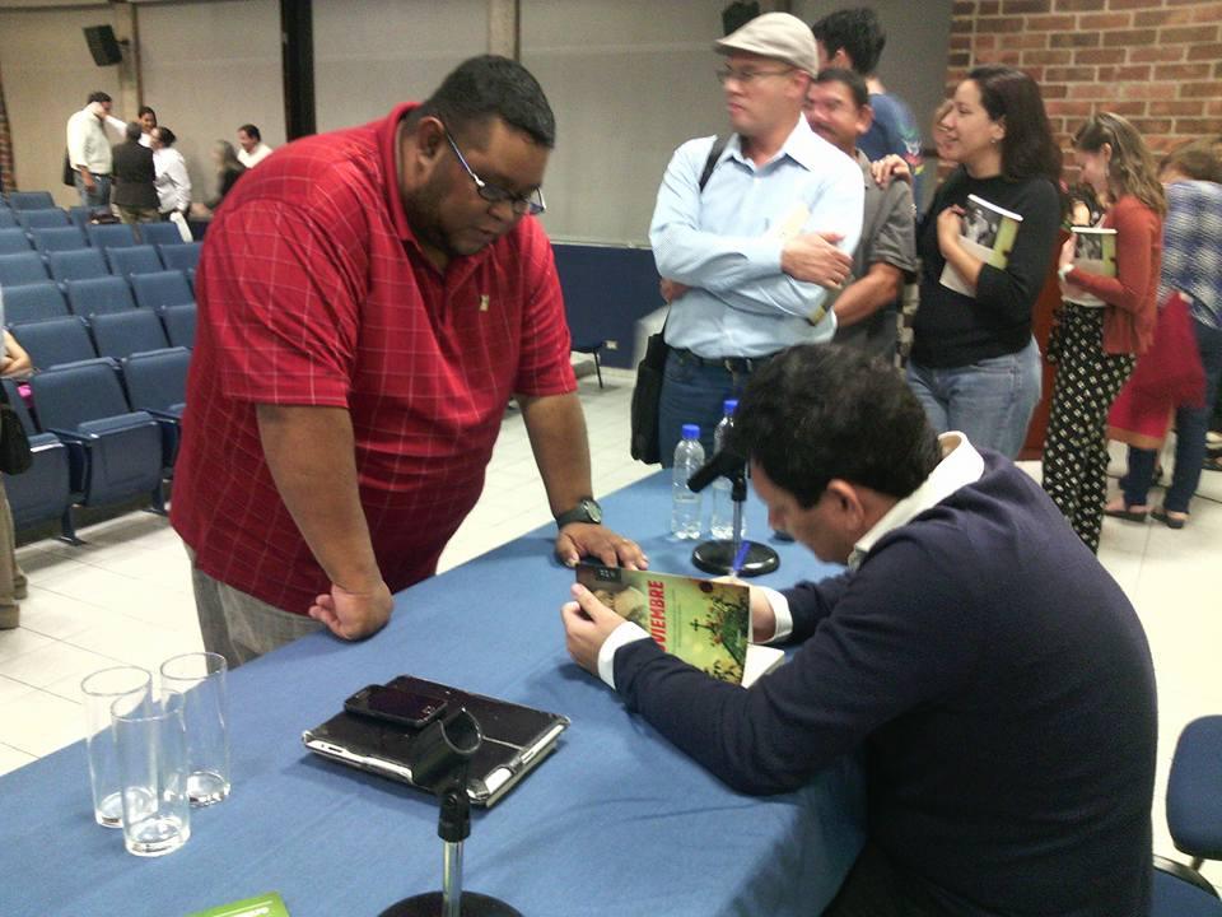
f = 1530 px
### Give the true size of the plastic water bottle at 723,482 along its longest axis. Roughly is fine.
Approximately 0.2 m.

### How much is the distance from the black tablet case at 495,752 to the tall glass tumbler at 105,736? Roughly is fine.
I get 0.4 m.

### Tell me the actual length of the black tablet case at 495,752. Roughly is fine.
0.3 m end to end.

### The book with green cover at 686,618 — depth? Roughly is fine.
Depth: 1.7 m.

